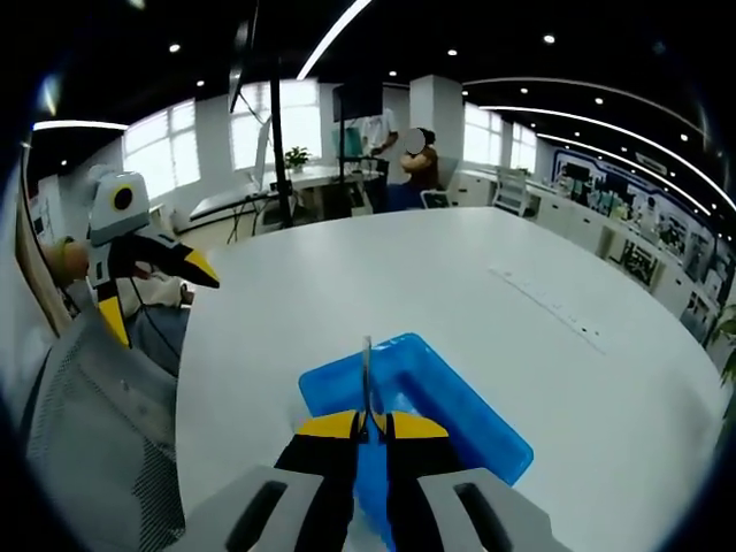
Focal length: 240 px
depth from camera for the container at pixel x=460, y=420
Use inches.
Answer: 7.3 in
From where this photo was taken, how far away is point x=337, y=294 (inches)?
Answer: 15.1 in
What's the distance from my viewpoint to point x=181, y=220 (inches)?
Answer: 119.2 in
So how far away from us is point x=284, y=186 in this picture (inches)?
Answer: 30.1 in
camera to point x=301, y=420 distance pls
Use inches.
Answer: 8.1 in
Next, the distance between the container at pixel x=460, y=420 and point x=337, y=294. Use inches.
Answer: 10.3 in
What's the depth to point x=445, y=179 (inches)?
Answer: 75.1 in
